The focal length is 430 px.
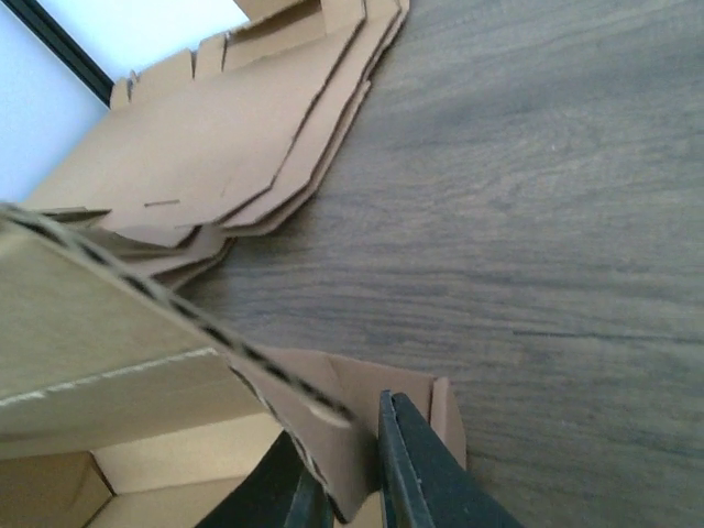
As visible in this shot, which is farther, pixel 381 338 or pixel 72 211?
pixel 72 211

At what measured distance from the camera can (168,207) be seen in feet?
1.36

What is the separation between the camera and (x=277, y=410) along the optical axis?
0.06 m

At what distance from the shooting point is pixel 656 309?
0.17m

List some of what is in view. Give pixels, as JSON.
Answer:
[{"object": "box", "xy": [132, 319]}]

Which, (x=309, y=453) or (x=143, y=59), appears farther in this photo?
(x=143, y=59)

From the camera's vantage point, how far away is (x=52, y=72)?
2.337 feet

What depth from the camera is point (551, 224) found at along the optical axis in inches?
8.30

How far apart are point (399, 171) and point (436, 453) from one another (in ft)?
0.80

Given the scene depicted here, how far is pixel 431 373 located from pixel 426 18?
1.218 ft

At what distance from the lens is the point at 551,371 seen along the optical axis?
0.17m

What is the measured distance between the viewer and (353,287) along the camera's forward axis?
24.8cm

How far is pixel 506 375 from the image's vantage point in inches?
6.98

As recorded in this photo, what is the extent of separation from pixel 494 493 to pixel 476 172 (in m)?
0.17

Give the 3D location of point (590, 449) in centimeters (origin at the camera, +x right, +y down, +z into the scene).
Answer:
(8.4, 6.5, 14.9)

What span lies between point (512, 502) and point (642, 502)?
0.130 ft

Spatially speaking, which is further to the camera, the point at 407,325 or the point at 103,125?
the point at 103,125

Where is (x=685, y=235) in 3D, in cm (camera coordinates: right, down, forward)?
(14.0, -1.2, 17.7)
